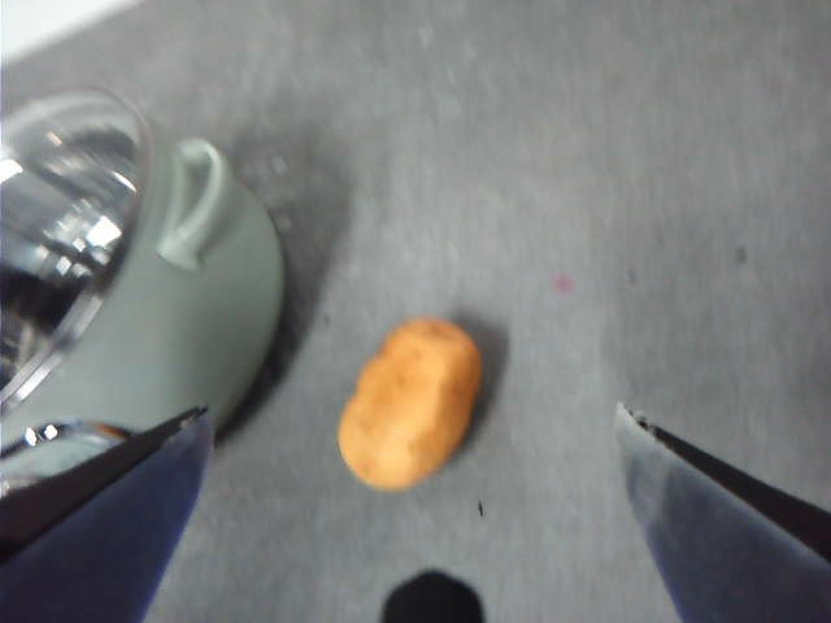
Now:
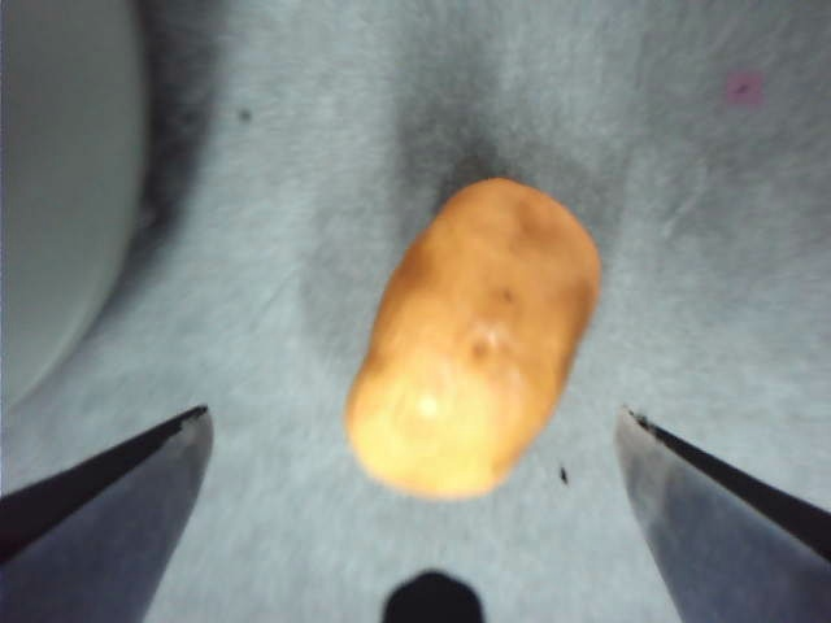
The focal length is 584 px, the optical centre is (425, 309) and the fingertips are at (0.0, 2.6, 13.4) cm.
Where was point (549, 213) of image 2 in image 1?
[447, 327]
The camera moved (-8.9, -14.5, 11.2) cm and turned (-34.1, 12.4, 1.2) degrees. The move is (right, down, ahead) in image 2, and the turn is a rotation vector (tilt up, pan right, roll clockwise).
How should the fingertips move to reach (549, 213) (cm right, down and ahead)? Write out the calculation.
Same point in image 1: (447, 327)
Lens distortion: small
With the camera's turn undone = (447, 327) rotated by (34.1, -12.4, -1.2) degrees = (304, -65)
Parallax in y = -65 - 213 = -278 px
Pixels from centre = -65 - 309 = -374 px
Depth = (focal length × move down - pixels from centre × move ahead) / parallax = (584 × (-14.5) - (-374) × 11.2) / (-278) = (-8468 - (-4188.8)) / (-278) = -4279.2 / (-278) = 15.4 cm
Right of the camera = (x - centre x) × depth / focal length = (549 - 425) × 15.4 / 584 = 3.3 cm
Down from the camera = (y - centre y) × depth / focal length = (213 - 309) × 15.4 / 584 = -2.5 cm
Offset = (right, down, depth) - fingertips = (3.3, -2.5, 15.4) - (0.0, 2.6, 13.4) = (3.3, -5.1, 2.0) cm
Between the fingers? no
